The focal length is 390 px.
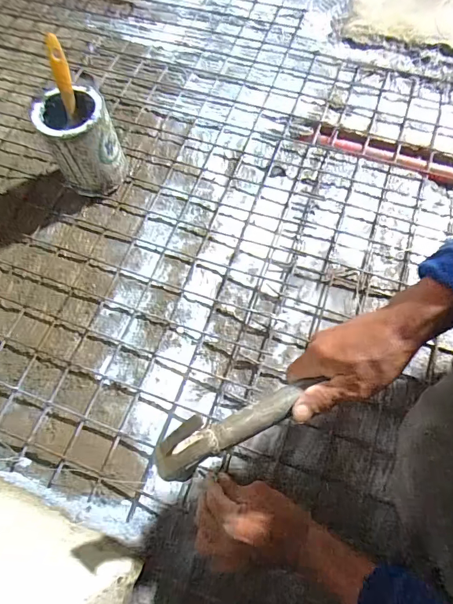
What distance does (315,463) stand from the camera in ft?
1.618

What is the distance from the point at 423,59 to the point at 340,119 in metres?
0.229

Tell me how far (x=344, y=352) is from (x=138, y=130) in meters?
0.585

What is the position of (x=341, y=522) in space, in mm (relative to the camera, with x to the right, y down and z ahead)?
(136, 260, 455)

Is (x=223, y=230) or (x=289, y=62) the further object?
(x=289, y=62)

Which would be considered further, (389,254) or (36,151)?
(36,151)

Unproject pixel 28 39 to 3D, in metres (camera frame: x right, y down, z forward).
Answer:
(-0.414, -0.548, 0.804)

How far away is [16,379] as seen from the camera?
0.543m

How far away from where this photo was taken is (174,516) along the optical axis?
18.60 inches

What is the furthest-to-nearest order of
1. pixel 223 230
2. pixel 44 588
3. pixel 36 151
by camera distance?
pixel 36 151, pixel 223 230, pixel 44 588

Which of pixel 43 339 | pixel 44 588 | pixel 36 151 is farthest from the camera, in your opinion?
pixel 36 151

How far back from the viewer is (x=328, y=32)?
791 mm

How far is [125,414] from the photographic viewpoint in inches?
20.62

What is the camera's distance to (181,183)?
67.1cm

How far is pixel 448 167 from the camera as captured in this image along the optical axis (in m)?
0.671

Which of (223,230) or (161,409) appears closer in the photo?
(161,409)

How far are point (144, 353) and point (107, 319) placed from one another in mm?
79

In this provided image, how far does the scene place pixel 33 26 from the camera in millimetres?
814

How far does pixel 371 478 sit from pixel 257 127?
1.960 ft

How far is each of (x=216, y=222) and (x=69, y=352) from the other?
0.308 metres

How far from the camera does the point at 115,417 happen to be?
52.1 centimetres

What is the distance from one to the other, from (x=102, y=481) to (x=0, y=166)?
0.572 metres

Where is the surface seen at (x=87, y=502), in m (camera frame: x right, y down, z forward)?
(-0.173, 0.250, 0.480)
